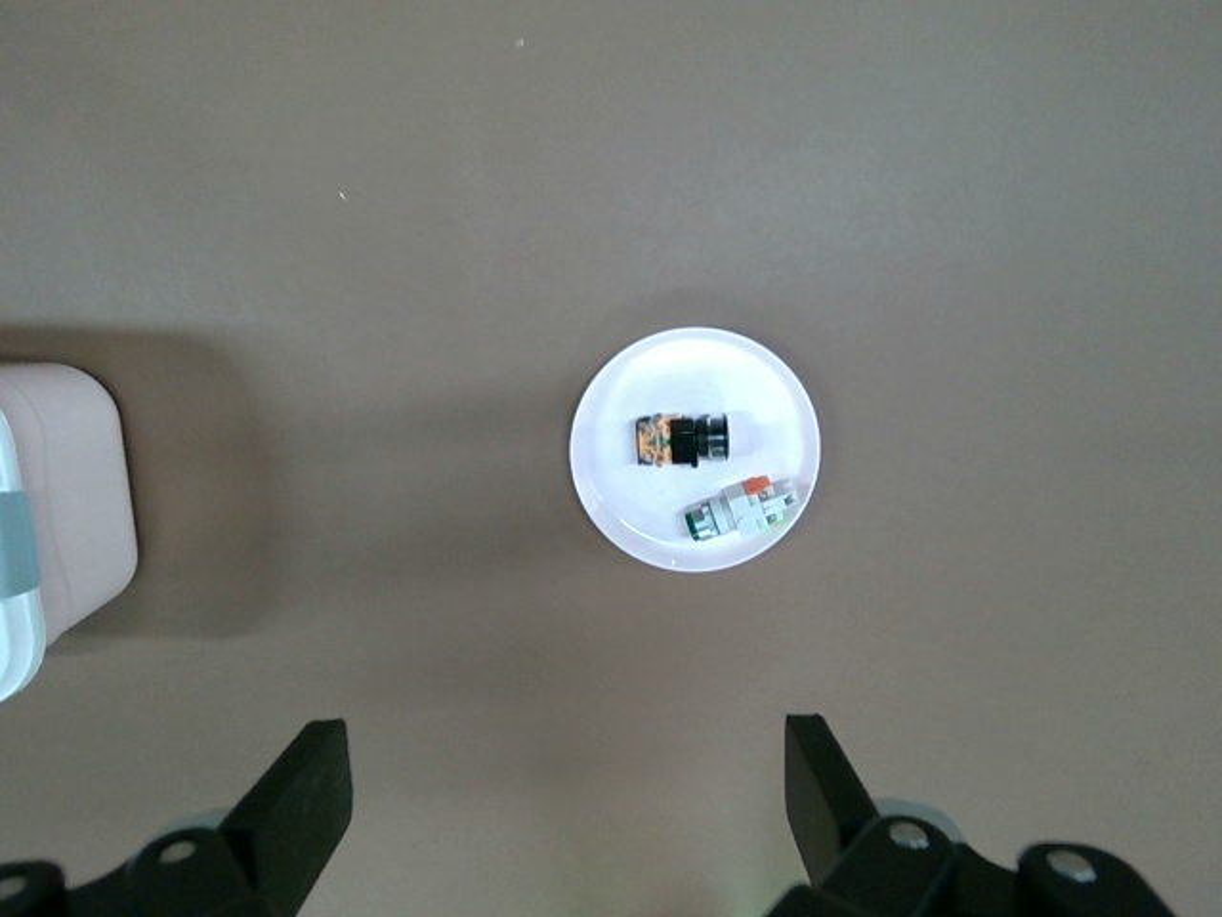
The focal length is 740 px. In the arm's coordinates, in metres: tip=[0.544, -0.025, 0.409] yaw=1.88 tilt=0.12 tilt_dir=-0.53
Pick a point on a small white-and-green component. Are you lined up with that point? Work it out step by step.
Small white-and-green component: at (739, 509)
Going straight down, the gripper lands at: (642, 440)
Offset right in the picture ≈ 0.073 m
Offset up in the picture ≈ -0.052 m
Picture right, in the arm's axes = (cos(yaw), sin(yaw)) = (cos(1.88), sin(1.88)) = (-0.304, 0.953)
Picture up, in the arm's axes = (-sin(yaw), cos(yaw)) = (-0.953, -0.304)
Move = offset right × picture right + offset up × picture up = 0.073 × (-0.304, 0.953) + (-0.052) × (-0.953, -0.304) = (0.027, 0.085) m
New position = tip + move = (0.544, -0.025) + (0.027, 0.085) = (0.571, 0.060) m
Length of the move = √(0.027² + 0.085²) = 0.089 m
Lined up (within 0.02 m)? 0.089 ≥ 0.02, so no
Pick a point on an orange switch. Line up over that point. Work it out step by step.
Orange switch: at (686, 440)
Going straight down, the gripper lands at: (642, 440)
Offset right in the picture ≈ 0.033 m
Offset up in the picture ≈ 0.000 m
Picture right, in the arm's axes = (cos(yaw), sin(yaw)) = (cos(1.88), sin(1.88)) = (-0.304, 0.953)
Picture up, in the arm's axes = (-sin(yaw), cos(yaw)) = (-0.953, -0.304)
Move = offset right × picture right + offset up × picture up = 0.033 × (-0.304, 0.953) + 0.000 × (-0.953, -0.304) = (-0.010, 0.031) m
New position = tip + move = (0.544, -0.025) + (-0.010, 0.031) = (0.534, 0.006) m
Length of the move = √((-0.010)² + 0.031²) = 0.033 m
Lined up before moving (within 0.02 m)? 0.033 ≥ 0.02, so no
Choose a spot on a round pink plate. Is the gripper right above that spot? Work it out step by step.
Round pink plate: at (615, 488)
Going straight down, the gripper lands at: (642, 440)
Offset right in the picture ≈ -0.022 m
Offset up in the picture ≈ -0.041 m
Picture right, in the arm's axes = (cos(yaw), sin(yaw)) = (cos(1.88), sin(1.88)) = (-0.304, 0.953)
Picture up, in the arm's axes = (-sin(yaw), cos(yaw)) = (-0.953, -0.304)
Move = offset right × picture right + offset up × picture up = -0.022 × (-0.304, 0.953) + (-0.041) × (-0.953, -0.304) = (0.046, -0.009) m
New position = tip + move = (0.544, -0.025) + (0.046, -0.009) = (0.590, -0.034) m
Length of the move = √(0.046² + (-0.009)²) = 0.047 m
Lined up (within 0.02 m)? 0.047 ≥ 0.02, so no
